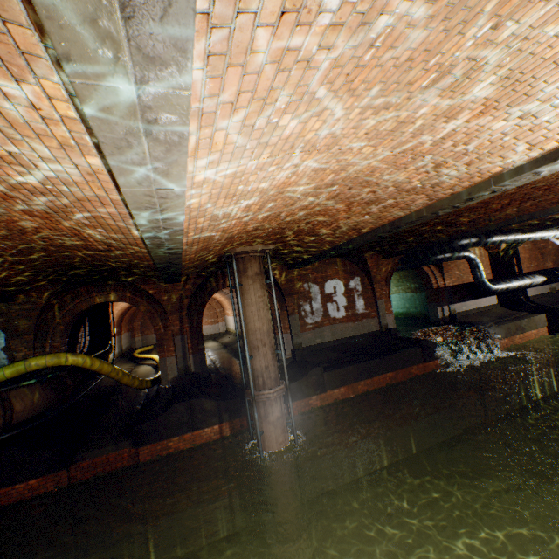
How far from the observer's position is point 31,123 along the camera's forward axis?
1890 mm

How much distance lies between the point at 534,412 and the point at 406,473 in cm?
842

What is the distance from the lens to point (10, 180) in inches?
109

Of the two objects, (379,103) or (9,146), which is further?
(379,103)

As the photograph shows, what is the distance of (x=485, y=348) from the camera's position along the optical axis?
14055 millimetres

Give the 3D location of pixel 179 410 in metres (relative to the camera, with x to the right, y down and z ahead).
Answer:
(-3.23, 4.24, 9.02)

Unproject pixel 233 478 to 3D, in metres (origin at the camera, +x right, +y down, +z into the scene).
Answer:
(-1.55, 6.70, 9.42)

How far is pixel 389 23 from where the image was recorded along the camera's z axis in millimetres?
1742

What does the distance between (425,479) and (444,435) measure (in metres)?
2.47

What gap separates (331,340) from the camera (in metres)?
13.7

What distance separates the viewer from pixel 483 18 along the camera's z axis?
1.89 m

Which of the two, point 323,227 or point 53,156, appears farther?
point 323,227

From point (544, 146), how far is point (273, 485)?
372 inches

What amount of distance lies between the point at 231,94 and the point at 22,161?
6.44 ft

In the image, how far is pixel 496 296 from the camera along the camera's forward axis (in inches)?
711

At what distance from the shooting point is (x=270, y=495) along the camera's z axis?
8.05m

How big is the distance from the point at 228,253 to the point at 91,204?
197 inches

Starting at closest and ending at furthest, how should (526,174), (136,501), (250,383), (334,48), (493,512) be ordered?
1. (334,48)
2. (526,174)
3. (250,383)
4. (136,501)
5. (493,512)

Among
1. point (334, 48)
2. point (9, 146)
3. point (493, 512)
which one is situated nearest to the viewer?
point (334, 48)

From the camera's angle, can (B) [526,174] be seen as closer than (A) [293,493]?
Yes

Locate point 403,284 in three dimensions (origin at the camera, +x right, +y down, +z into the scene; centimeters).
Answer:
(859, 33, 1928)

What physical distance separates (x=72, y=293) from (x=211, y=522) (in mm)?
9287

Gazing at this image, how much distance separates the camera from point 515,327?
1489 centimetres
